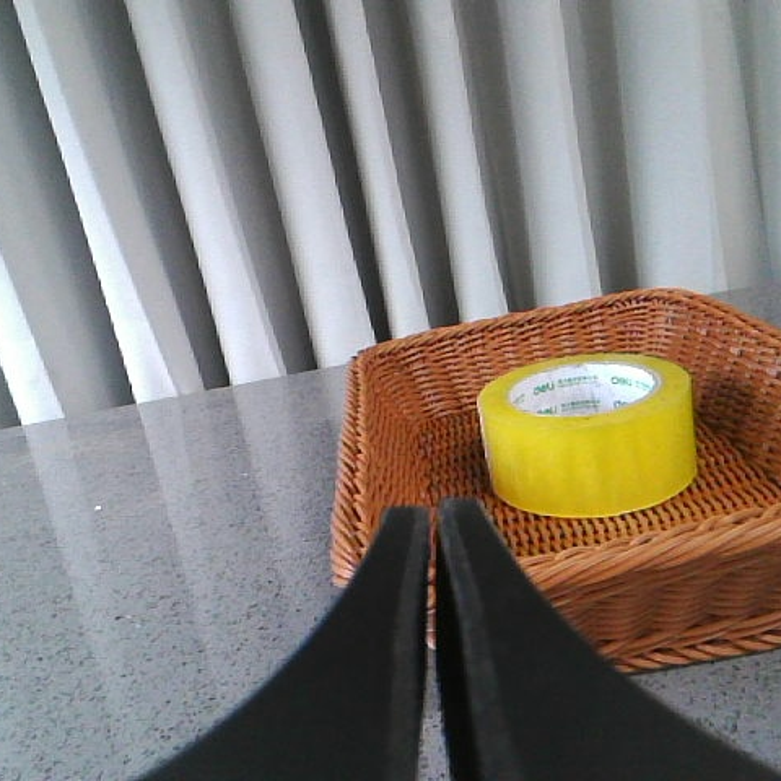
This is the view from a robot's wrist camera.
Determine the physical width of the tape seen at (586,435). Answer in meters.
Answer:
approximately 0.108 m
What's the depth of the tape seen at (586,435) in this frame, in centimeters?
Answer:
approximately 37.9 cm
